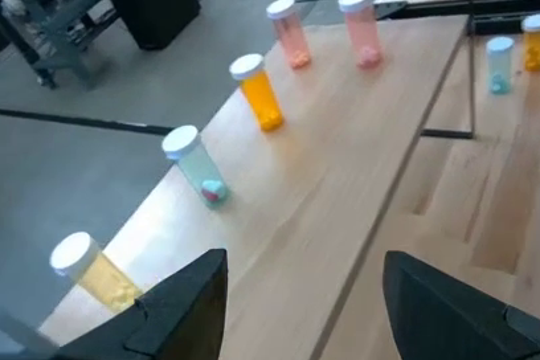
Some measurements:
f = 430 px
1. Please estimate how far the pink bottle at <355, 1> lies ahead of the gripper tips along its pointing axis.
~0.288 m
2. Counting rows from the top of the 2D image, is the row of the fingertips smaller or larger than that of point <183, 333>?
Smaller
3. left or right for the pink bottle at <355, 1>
Right
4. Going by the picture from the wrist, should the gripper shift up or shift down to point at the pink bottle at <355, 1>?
Up
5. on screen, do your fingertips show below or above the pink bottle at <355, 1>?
Below
